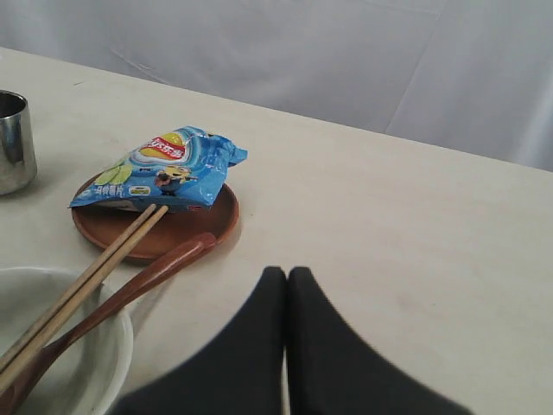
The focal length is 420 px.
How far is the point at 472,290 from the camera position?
15.98 inches

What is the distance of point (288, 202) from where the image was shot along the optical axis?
47.2 centimetres

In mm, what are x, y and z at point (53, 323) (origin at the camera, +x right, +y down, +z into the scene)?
(-120, 72, 232)

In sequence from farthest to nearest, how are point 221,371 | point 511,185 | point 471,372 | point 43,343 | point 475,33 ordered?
point 475,33, point 511,185, point 471,372, point 43,343, point 221,371

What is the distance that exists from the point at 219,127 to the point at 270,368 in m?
0.55

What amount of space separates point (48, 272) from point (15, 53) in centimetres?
57.3

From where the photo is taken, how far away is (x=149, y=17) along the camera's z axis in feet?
3.17

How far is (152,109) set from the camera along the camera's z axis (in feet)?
2.00

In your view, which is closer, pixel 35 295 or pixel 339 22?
pixel 35 295

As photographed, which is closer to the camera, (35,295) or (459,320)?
(35,295)

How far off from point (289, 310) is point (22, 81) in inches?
25.67

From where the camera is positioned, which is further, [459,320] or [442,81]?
[442,81]

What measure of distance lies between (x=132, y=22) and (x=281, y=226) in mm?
765

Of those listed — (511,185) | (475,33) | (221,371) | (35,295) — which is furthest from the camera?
(475,33)

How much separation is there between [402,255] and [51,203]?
0.34 m

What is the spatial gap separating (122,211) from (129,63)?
75.5 centimetres

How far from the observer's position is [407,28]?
829 millimetres

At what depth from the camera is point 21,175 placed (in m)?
0.40

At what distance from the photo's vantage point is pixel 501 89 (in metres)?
0.83

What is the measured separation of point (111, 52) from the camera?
1030 millimetres

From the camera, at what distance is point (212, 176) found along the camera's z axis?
37.6 cm

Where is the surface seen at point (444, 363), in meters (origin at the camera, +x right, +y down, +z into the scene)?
(0.129, 0.132, 0.329)

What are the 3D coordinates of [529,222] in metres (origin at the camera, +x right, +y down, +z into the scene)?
(0.318, 0.040, 0.540)
